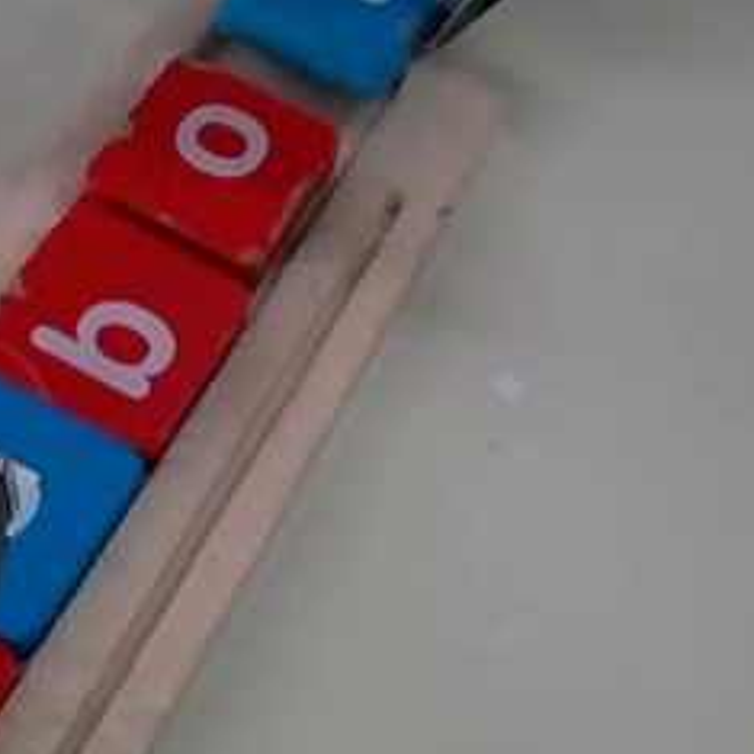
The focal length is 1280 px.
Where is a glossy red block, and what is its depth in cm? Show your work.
Location: (222, 165)
Edges: (133, 114), (307, 210)
Apparent size = √((307 − 133)² + (210 − 114)²) = 199 px
True size ≈ 3.2 cm
Depth = focal length × true size ÷ apparent size = 1280 × 3.2 ÷ 199 = 20.6 cm
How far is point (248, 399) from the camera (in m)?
0.189
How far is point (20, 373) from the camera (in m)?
0.180
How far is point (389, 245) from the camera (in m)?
0.207
